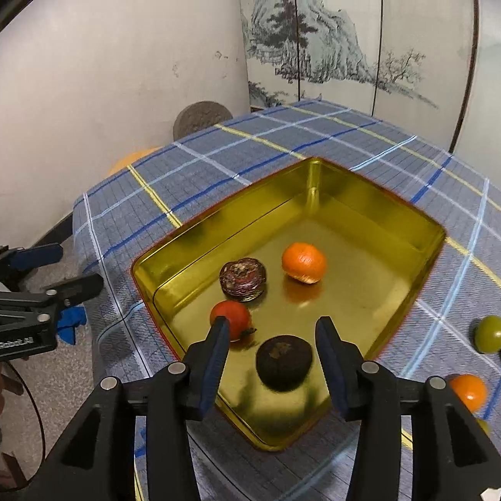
will need to grip the orange at (304,263), how wide is it
1) 1.8 centimeters 2) 3.8 centimeters
Answer: 2
What distance separates the orange at (304,263) from the camera?
1) 18.8 centimeters 2) 33.9 centimeters 3) 10.5 centimeters 4) 5.8 centimeters
Answer: 1
Taking depth into account, what's the distance between the red tomato at (238,315) and the orange at (304,263)?
1) 6.7 centimeters 2) 10.1 centimeters
Answer: 1
